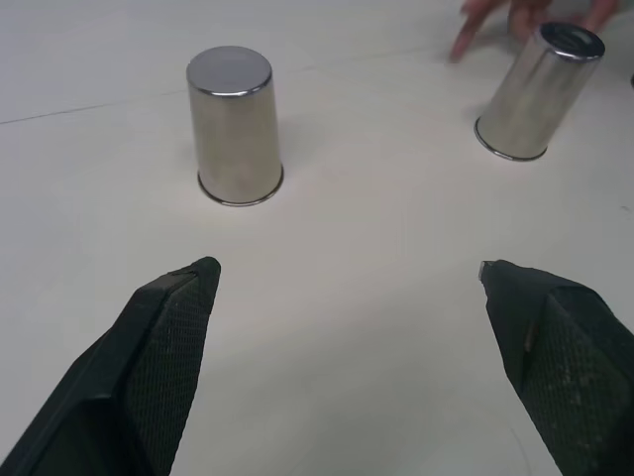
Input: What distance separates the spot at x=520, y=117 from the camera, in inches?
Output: 11.0
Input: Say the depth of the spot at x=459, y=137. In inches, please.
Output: 12.1
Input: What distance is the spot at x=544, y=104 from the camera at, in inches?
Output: 10.6
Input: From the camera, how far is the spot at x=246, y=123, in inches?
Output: 8.7
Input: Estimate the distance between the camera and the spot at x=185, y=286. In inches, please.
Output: 3.2
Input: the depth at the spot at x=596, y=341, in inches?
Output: 2.4
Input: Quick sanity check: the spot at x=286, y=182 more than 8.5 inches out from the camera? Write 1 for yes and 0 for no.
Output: 1
